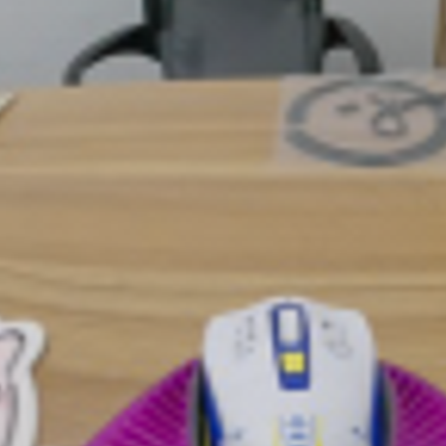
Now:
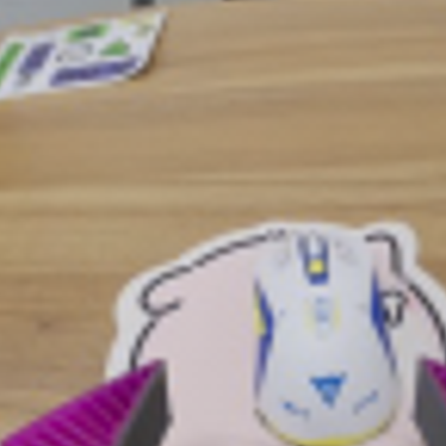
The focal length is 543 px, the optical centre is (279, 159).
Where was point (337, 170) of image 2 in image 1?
[35, 264]
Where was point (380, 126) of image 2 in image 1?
[102, 226]
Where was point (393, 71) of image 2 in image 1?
[159, 168]
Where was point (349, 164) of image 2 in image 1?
[49, 260]
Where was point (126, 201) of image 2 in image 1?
out of view
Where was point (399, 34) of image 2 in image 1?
[197, 127]
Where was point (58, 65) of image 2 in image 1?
out of view
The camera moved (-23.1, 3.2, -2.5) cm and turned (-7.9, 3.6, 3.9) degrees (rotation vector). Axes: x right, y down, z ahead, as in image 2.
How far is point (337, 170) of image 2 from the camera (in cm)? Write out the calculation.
Match in image 1: (35, 264)
Lens distortion: too large to triangulate
Estimated depth: about 37.3 cm
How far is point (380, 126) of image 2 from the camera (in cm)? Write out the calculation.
Match in image 1: (102, 226)
Lens distortion: too large to triangulate
Estimated depth: about 40.7 cm
